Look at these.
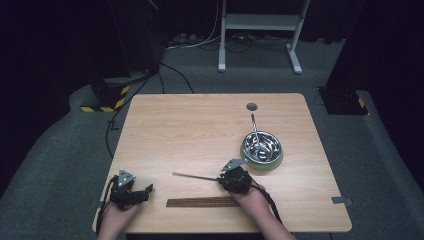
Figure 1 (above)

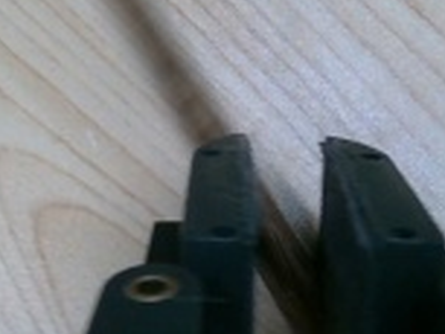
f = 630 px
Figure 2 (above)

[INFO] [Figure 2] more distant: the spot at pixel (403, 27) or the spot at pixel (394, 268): the spot at pixel (403, 27)
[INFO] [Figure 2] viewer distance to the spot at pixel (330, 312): 10.2 cm
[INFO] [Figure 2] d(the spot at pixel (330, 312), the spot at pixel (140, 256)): 3.4 cm
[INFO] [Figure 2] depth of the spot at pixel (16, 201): 11.8 cm
